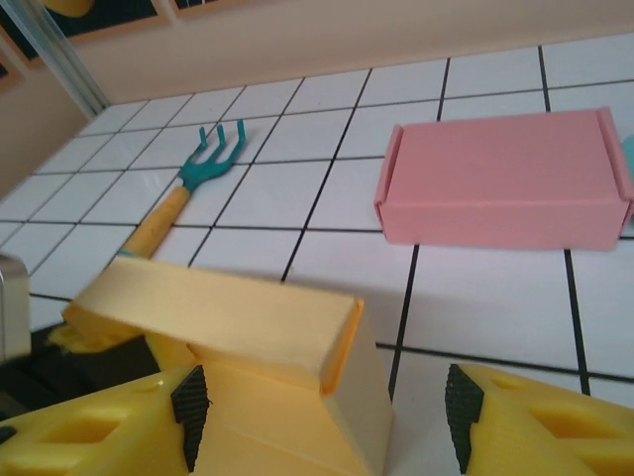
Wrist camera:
> With a tolerance of 0.7 inches, is the gripper pointed at the pale yellow paper box at (x=287, y=352)? Reply YES or NO.
NO
> Estimate how far the finished pink box at (x=529, y=180) sits to the left or right of the gripper tips. Roughly is fine. Write numbers in words.
right by five inches
> Teleop check — nudging the hand 1 inch forward, would it still be short of the pale yellow paper box at (x=287, y=352)? Reply YES or NO.
YES
